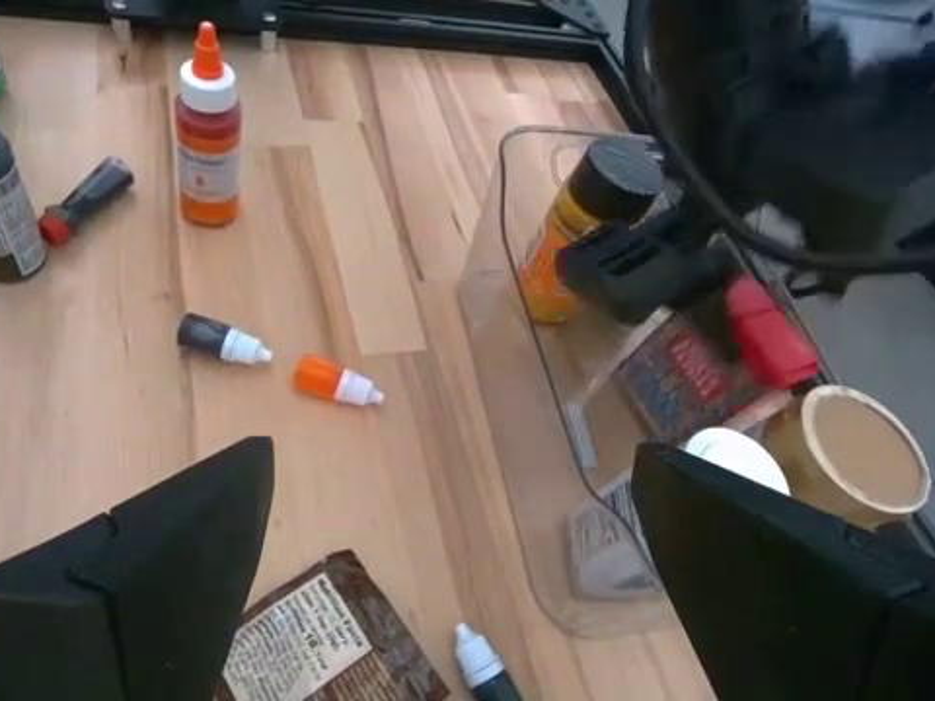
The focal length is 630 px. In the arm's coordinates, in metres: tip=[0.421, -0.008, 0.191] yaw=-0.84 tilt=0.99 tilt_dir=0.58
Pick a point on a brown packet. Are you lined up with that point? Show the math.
Brown packet: at (326, 649)
Spot straight below the gripper: (328, 661)
Gap right in the picture ~ -0.001 m
Gap up in the picture ~ 0.005 m
Picture right, in the arm's axes = (cos(yaw), sin(yaw)) = (cos(-0.84), sin(-0.84)) = (0.667, -0.745)
Picture up, in the arm's axes = (-sin(yaw), cos(yaw)) = (0.745, 0.667)
Move = gap right * picture right + gap up * picture up = -0.001 * (0.667, -0.745) + 0.005 * (0.745, 0.667) = (0.003, 0.004) m
Target = tip + move = (0.421, -0.008) + (0.003, 0.004) = (0.424, -0.004) m
Distance to move = sqrt(0.003**2 + 0.004**2) = 0.005 m
Lined up (within 0.02 m)? 0.005 < 0.02, so yes
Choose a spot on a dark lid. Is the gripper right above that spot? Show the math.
Dark lid: at (616, 176)
Spot straight below the gripper: (328, 661)
Gap right in the picture ~ 0.117 m
Gap up in the picture ~ 0.209 m
Picture right, in the arm's axes = (cos(yaw), sin(yaw)) = (cos(-0.84), sin(-0.84)) = (0.667, -0.745)
Picture up, in the arm's axes = (-sin(yaw), cos(yaw)) = (0.745, 0.667)
Move = gap right * picture right + gap up * picture up = 0.117 * (0.667, -0.745) + 0.209 * (0.745, 0.667) = (0.234, 0.052) m
Target = tip + move = (0.421, -0.008) + (0.234, 0.052) = (0.655, 0.044) m
Distance to move = sqrt(0.234**2 + 0.052**2) = 0.240 m
Lined up (within 0.02 m)? 0.240 >= 0.02, so no
